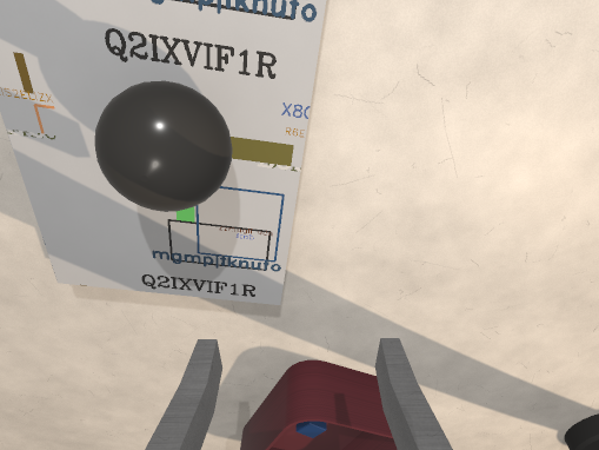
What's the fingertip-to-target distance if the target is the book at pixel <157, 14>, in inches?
6.1in
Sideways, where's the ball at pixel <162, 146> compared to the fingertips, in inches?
2.0in left
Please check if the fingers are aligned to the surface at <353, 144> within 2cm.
no
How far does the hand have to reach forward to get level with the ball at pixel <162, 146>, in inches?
1.6in
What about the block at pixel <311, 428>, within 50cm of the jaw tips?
yes
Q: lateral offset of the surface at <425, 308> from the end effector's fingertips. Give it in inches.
3.9in right
